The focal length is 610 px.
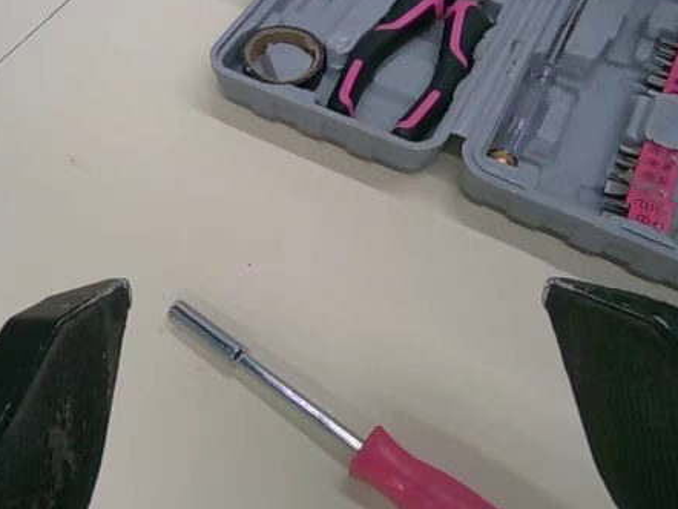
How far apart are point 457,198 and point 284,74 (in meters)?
0.10

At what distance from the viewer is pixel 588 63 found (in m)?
0.30

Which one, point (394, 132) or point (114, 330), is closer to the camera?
point (114, 330)

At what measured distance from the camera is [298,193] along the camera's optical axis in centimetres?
26.9

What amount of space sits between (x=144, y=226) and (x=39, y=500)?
20.4 centimetres

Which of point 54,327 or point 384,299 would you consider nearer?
point 54,327

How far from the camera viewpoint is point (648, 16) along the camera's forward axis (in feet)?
1.07

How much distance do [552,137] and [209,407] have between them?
7.48 inches

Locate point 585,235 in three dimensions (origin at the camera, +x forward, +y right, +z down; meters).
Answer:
(0.247, 0.097, -0.008)

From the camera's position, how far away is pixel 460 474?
21.5cm

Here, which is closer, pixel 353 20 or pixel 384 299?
pixel 384 299

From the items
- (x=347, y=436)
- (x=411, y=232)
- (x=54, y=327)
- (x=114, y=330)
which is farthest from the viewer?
(x=411, y=232)

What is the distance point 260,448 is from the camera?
0.706ft

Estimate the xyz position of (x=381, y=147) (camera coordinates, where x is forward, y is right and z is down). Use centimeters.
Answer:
(26.9, 1.8, -4.7)

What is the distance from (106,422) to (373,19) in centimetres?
26.6

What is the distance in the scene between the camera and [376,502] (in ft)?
0.69

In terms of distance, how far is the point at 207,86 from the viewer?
30.0cm

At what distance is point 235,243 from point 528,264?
0.12 m

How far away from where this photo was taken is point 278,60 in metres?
0.30

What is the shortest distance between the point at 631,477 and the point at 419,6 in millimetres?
264

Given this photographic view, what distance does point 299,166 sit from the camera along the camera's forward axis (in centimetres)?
27.6

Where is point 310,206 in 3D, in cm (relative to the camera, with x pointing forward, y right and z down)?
(26.6, -1.3, -2.1)

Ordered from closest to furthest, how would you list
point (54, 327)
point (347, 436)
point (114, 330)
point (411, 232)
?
point (54, 327) < point (114, 330) < point (347, 436) < point (411, 232)
